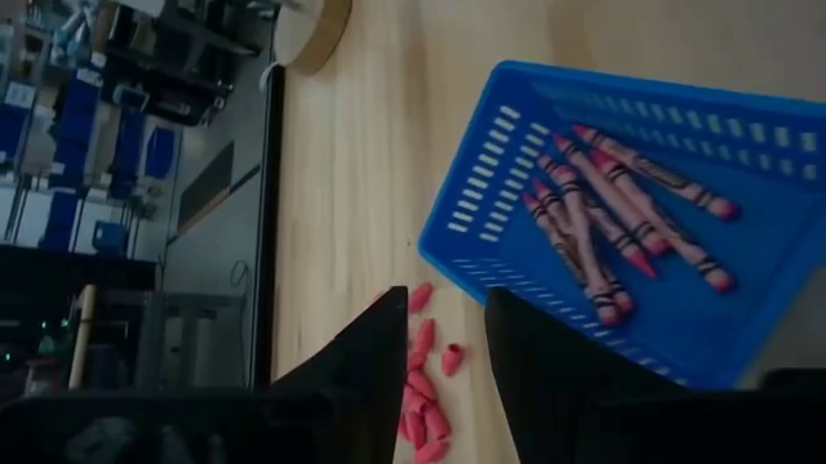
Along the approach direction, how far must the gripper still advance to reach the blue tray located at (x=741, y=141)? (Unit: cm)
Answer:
6.1 centimetres
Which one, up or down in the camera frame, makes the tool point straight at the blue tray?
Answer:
up
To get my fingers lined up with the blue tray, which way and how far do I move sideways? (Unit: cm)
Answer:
right 11.1 centimetres
